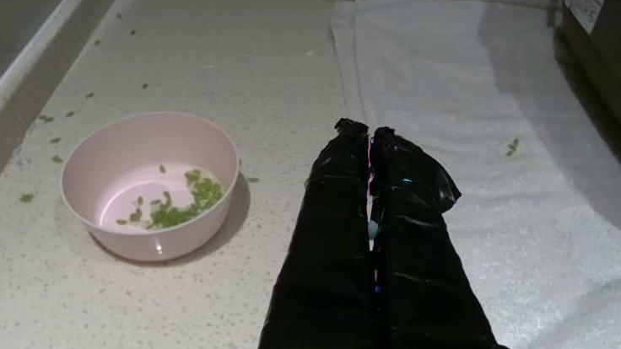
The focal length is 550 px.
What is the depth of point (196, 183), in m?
0.421
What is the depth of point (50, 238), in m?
0.387
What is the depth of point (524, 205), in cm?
41.9
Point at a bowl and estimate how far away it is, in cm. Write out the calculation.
Location: (128, 166)
Opposite edges: (92, 235), (219, 127)
Size in the image = √((219 - 92)² + (235 - 127)²) = 167 px
Real size ≈ 11.9 cm
Distance = focal length · real size / size in the image = 550 · 11.9 / 167 = 39.2 cm
